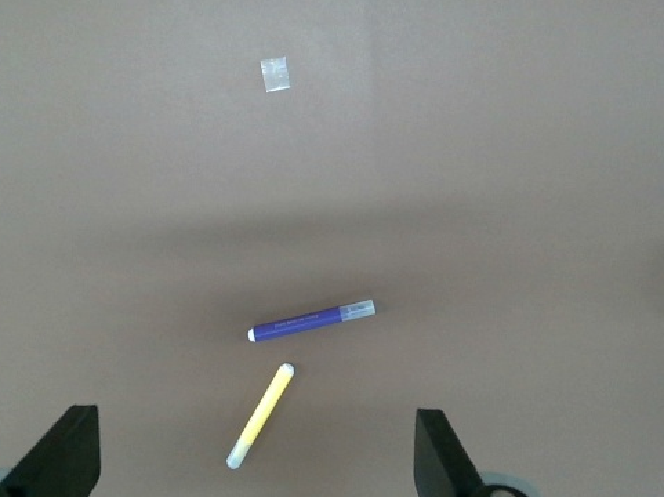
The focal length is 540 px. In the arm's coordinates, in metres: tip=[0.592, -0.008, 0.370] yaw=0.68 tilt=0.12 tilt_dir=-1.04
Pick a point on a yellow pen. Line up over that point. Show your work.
Yellow pen: at (283, 374)
Spot straight below the gripper: (288, 205)
Error right in the image ≈ -0.010 m
Error up in the image ≈ -0.177 m
Image right, in the arm's axes = (cos(yaw), sin(yaw)) = (cos(0.68), sin(0.68)) = (0.778, 0.629)
Image up, in the arm's axes = (-sin(yaw), cos(yaw)) = (-0.629, 0.778)
Move = error right · image right + error up · image up = -0.010 · (0.778, 0.629) + (-0.177) · (-0.629, 0.778) = (0.104, -0.144) m
Goal = tip + move = (0.592, -0.008) + (0.104, -0.144) = (0.696, -0.152) m
Length of the move = √(0.104² + (-0.144)²) = 0.178 m
Already lined up (within 0.02 m)? 0.178 ≥ 0.02, so no
